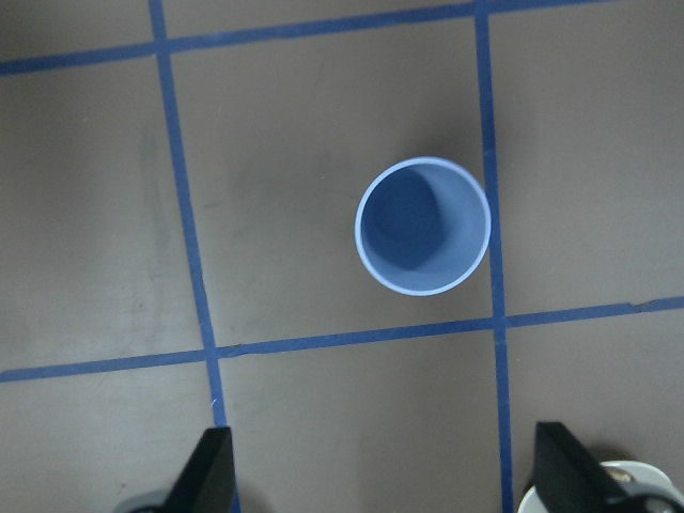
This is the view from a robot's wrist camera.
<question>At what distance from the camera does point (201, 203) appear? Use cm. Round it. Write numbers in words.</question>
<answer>thirty-nine centimetres</answer>
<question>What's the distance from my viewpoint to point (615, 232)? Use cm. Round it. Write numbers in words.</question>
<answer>thirty-nine centimetres</answer>
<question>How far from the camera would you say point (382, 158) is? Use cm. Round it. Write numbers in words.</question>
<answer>thirty-eight centimetres</answer>
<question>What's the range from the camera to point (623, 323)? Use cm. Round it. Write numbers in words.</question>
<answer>forty centimetres</answer>
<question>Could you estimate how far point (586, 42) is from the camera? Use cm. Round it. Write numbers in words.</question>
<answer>thirty-seven centimetres</answer>
